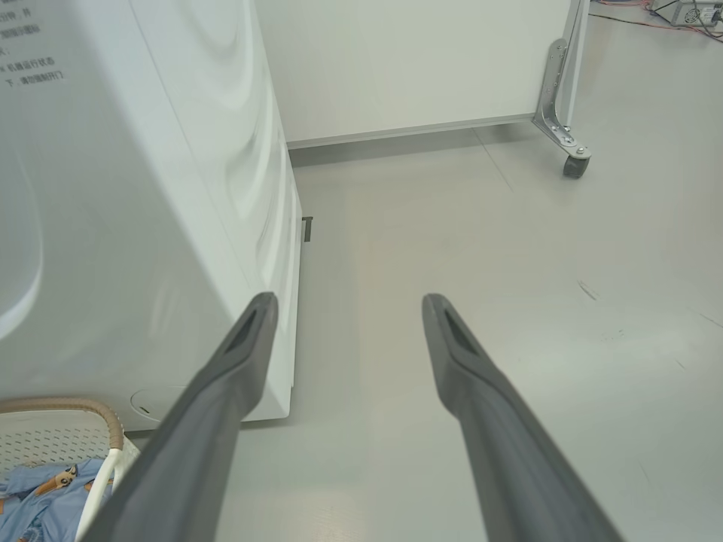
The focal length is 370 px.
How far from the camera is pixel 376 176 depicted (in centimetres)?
84.3

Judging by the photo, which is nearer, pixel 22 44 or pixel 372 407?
pixel 22 44

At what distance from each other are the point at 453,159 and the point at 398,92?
0.203 meters

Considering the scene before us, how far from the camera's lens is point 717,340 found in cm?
50.0

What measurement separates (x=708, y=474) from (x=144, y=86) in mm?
603

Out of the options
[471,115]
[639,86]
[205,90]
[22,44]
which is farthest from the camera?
[639,86]

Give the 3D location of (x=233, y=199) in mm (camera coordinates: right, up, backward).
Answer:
(-112, 62, -314)

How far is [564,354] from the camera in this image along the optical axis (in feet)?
1.645

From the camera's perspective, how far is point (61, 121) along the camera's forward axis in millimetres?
166

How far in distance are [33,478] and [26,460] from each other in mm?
28

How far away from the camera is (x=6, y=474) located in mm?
392

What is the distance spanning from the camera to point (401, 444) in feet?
1.412

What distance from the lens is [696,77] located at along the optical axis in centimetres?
110.8

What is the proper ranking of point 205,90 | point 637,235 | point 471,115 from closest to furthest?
1. point 205,90
2. point 637,235
3. point 471,115

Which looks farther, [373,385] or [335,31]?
[335,31]

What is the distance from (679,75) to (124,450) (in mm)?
1600

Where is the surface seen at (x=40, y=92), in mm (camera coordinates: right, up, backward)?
(-149, 83, -156)

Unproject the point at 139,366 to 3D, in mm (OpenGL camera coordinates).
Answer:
(-200, -86, -318)

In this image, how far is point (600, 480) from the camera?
395 mm

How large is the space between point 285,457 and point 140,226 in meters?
0.325

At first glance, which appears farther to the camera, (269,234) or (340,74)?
(340,74)

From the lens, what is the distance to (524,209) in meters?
0.720

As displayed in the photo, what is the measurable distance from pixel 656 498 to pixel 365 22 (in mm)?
794
